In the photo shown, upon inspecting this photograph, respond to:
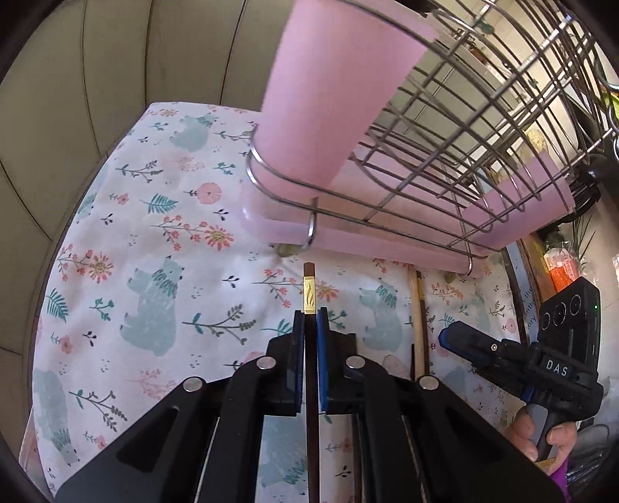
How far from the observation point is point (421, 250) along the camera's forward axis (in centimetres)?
18.4

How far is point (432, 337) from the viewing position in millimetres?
191

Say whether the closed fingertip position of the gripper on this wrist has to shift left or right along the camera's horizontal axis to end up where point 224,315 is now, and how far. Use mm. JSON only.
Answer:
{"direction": "left", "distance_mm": 54}

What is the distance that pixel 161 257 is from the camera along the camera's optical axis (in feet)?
0.458

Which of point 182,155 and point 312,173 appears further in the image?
point 182,155

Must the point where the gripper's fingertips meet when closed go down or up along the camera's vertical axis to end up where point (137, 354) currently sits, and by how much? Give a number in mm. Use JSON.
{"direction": "down", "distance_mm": 24}

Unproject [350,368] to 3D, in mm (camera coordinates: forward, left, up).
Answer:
(79, -15, -41)

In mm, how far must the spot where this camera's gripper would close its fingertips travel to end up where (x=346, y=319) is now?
48

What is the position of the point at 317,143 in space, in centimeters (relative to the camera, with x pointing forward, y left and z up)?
(10.9, -0.4, 5.5)

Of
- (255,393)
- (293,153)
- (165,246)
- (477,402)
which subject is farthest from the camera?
(477,402)

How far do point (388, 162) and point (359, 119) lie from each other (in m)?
0.140

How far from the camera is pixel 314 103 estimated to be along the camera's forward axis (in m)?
0.087

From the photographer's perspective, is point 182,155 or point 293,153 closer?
point 293,153

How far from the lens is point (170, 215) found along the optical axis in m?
0.152

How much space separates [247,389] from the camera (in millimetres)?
67

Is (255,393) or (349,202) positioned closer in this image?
(255,393)

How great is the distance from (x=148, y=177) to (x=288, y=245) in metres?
0.133

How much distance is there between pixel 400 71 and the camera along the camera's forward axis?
2.75 inches

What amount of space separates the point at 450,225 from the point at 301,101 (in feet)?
0.629

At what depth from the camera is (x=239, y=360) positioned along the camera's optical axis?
0.131 m

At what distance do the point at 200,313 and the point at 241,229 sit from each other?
7.0 cm

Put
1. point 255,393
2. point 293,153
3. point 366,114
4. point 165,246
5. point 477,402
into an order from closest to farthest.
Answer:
point 255,393 → point 366,114 → point 293,153 → point 165,246 → point 477,402

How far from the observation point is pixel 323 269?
0.597 feet

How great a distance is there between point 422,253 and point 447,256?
3.4 centimetres

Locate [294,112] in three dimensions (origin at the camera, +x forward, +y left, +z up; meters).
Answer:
(0.094, 0.007, 0.065)

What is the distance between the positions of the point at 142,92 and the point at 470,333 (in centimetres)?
124.9

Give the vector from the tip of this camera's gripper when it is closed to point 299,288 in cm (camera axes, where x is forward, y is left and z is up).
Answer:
(3.2, 0.7, 1.2)
